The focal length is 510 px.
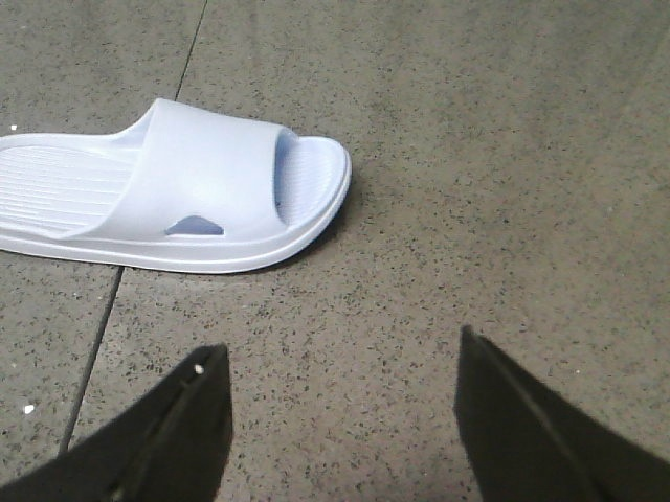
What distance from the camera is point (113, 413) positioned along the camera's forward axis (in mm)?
252

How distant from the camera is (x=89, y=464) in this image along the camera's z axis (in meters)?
0.070

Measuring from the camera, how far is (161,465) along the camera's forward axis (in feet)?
0.253

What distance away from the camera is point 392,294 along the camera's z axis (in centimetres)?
30.1

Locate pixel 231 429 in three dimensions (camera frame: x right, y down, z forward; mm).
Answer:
(-22, 43, 116)

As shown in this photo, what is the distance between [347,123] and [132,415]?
341mm

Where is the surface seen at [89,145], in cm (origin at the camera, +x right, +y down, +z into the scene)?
(-15.7, -6.0, 33.6)

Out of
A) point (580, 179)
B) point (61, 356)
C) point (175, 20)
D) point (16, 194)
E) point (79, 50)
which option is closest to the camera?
point (61, 356)

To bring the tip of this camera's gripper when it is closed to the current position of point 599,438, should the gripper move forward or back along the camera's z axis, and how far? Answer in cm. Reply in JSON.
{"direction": "back", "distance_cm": 4.3}

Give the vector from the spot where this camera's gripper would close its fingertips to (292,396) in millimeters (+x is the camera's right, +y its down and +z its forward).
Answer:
(-23, 48, 143)

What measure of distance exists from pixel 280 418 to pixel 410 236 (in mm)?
140

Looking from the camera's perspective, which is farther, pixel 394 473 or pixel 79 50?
pixel 79 50

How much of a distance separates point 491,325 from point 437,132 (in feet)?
0.555

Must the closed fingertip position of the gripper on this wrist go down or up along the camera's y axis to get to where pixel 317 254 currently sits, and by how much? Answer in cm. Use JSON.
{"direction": "up", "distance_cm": 2.2}

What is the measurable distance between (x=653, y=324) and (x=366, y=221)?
175 mm

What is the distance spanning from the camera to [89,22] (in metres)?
0.482

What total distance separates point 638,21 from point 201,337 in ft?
1.709

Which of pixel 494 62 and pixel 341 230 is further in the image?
pixel 494 62

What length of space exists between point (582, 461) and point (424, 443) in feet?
0.634

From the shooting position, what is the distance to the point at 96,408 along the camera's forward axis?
25.3 centimetres

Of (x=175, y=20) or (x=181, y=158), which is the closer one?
(x=181, y=158)

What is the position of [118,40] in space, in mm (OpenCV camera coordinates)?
(-190, -177, 464)

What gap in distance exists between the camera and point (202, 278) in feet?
0.997

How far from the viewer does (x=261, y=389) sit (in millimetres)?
262

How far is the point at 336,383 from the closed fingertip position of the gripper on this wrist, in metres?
0.155

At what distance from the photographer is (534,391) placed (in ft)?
0.286

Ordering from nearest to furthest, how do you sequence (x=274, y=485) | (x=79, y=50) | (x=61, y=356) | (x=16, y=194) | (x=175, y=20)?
(x=274, y=485), (x=61, y=356), (x=16, y=194), (x=79, y=50), (x=175, y=20)
